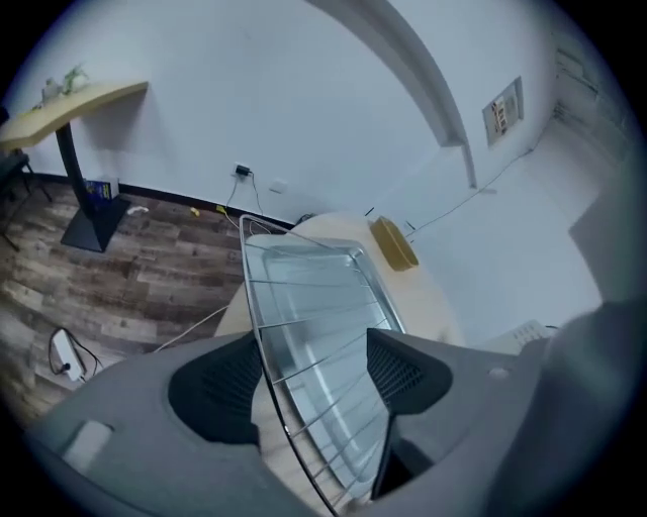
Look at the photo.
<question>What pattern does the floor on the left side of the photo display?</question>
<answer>Wood-grain planks</answer>
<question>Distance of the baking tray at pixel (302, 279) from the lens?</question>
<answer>0.157 meters</answer>
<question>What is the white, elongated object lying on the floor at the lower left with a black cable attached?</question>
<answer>It appears to be a power strip.</answer>
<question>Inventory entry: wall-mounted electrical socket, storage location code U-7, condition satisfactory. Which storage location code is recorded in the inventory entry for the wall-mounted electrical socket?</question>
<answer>The recorded storage location code is U-7.</answer>
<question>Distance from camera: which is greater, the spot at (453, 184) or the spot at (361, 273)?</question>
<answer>the spot at (453, 184)</answer>
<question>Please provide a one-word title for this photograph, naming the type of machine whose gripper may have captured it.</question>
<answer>Robot</answer>
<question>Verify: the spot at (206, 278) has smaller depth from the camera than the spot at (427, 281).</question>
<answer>no</answer>
